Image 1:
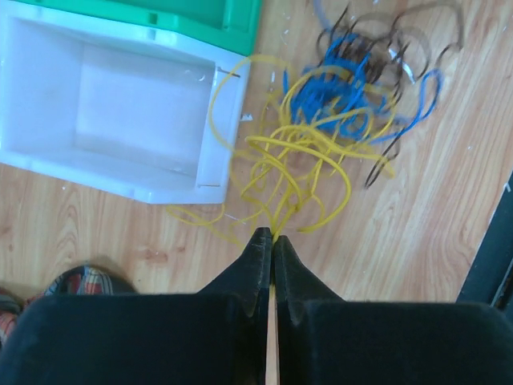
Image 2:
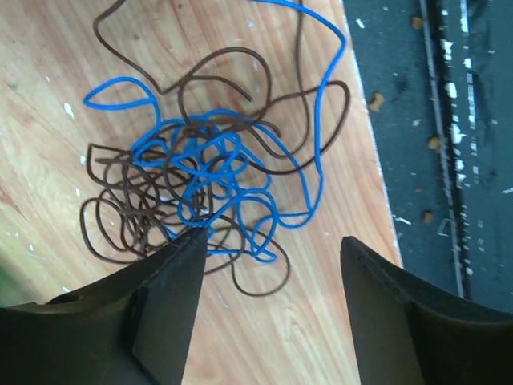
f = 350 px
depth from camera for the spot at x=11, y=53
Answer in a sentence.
In this image, the depth of the spot at x=11, y=53 is roughly 16.2 cm.
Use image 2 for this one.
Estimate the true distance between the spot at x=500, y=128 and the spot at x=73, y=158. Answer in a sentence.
A string stretched from the spot at x=500, y=128 to the spot at x=73, y=158 would measure 22.1 cm.
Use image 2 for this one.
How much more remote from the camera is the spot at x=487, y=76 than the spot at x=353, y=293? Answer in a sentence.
Seen from the camera, the spot at x=487, y=76 lies further off than the spot at x=353, y=293 by about 3.8 cm.
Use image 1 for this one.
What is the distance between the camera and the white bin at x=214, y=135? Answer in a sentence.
Relative to the camera, the white bin at x=214, y=135 sits at a depth of 27.7 cm.
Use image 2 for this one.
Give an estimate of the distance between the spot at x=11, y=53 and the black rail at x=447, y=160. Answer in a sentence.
As the crow flies, the spot at x=11, y=53 to the black rail at x=447, y=160 is 22.7 cm.
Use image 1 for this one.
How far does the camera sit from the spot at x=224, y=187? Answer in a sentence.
From the lens, the spot at x=224, y=187 is about 29.5 cm away.
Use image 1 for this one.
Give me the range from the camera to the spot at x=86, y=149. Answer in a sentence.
In camera coordinates, the spot at x=86, y=149 has a depth of 34.9 cm.
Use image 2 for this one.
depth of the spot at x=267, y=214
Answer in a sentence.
The camera sees the spot at x=267, y=214 at a depth of 19.8 cm.
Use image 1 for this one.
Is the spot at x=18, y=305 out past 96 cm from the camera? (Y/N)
N
